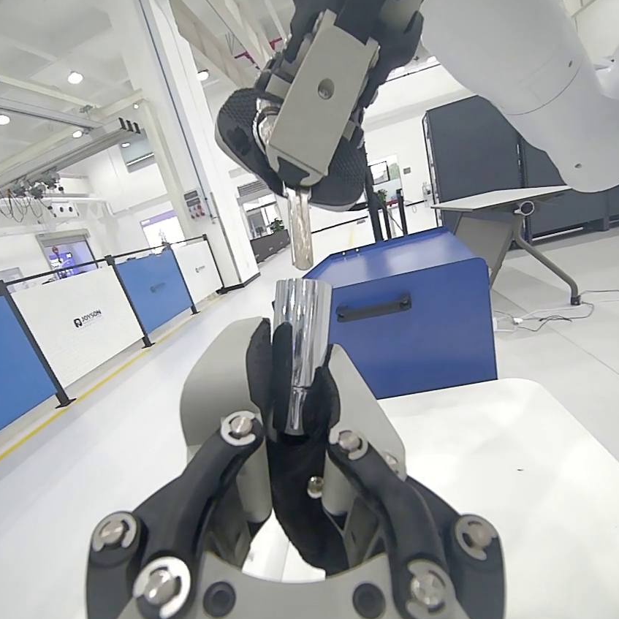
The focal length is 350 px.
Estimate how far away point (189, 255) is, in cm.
591.1
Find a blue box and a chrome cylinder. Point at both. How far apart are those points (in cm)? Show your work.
Blue box: pixel (411, 303), depth ≈ 63.7 cm
Chrome cylinder: pixel (304, 300), depth ≈ 11.6 cm
Offset in the image plane ≈ 21.6 cm
Depth offset = 63.7 - 11.6 = 52.1 cm
Total distance = sqrt(offset in the image plane^2 + depth offset^2) = sqrt(21.6^2 + 52.1^2) = 56.4 cm
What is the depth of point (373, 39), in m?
0.112
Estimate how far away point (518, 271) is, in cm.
318.7
